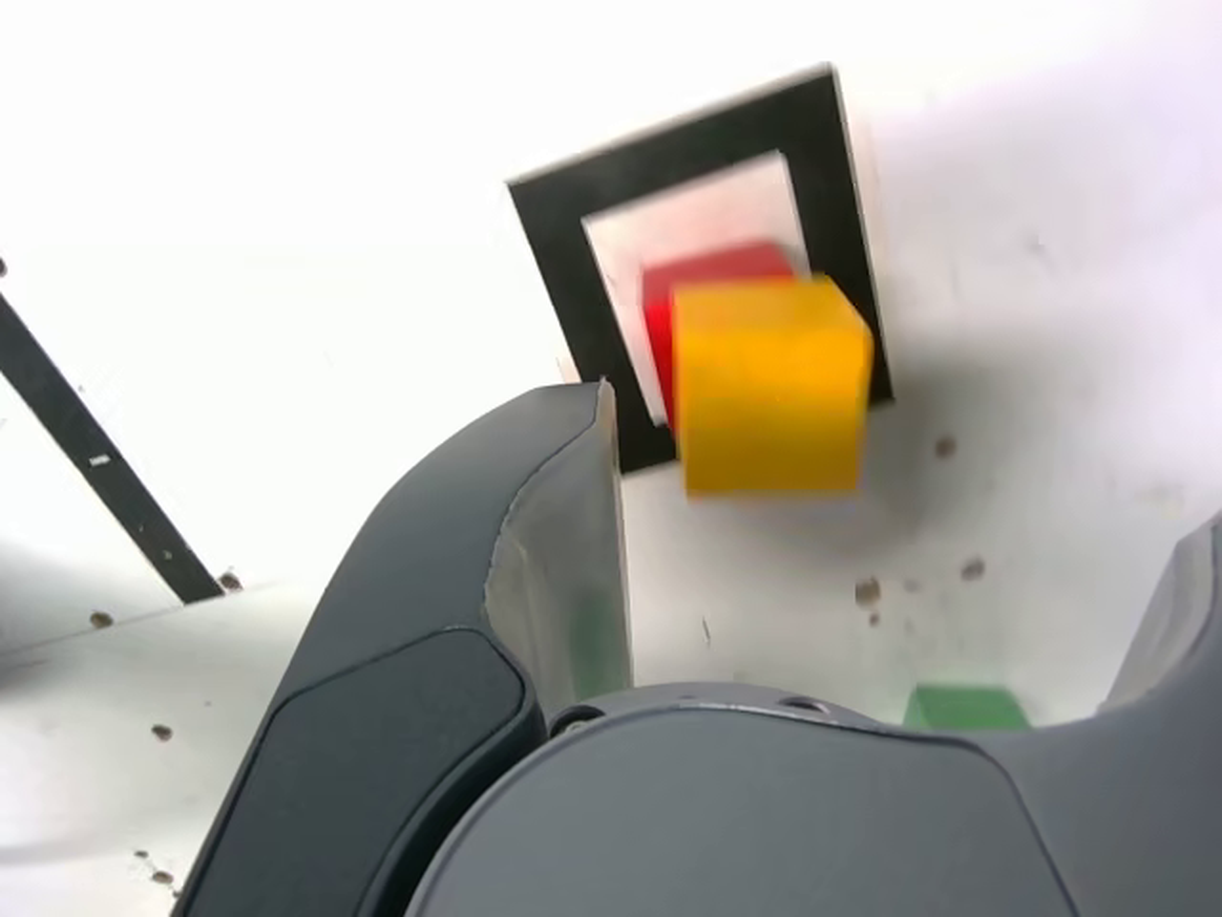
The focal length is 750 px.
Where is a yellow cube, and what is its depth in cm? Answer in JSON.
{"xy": [774, 354], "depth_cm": 16.1}
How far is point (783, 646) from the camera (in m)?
0.303
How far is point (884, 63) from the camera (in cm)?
20.2
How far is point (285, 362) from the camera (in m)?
0.251
